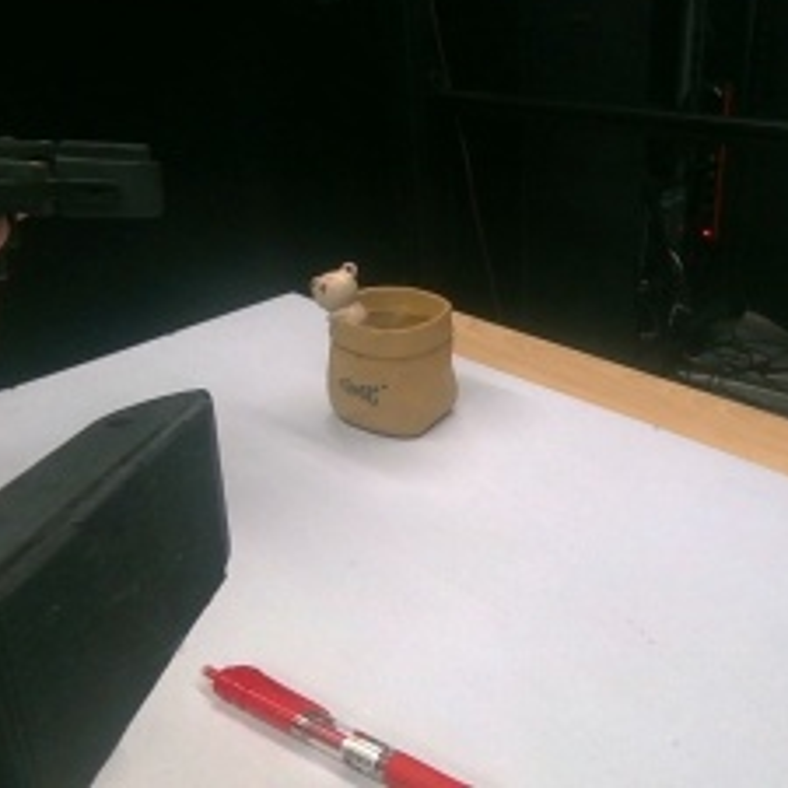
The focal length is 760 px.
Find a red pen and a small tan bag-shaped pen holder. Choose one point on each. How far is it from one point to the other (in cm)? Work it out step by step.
Red pen: at (250, 691), depth ≈ 29.9 cm
Small tan bag-shaped pen holder: at (394, 383), depth ≈ 47.0 cm
Difference across the image ≈ 12.2 cm
Depth difference = 47.0 − 29.9 = 17.1 cm
Distance = √(difference across the image² + depth difference²) = √(12.2² + 17.1²) = 21.0 cm
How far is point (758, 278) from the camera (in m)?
2.105
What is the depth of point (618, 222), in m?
1.660
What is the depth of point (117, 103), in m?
1.047
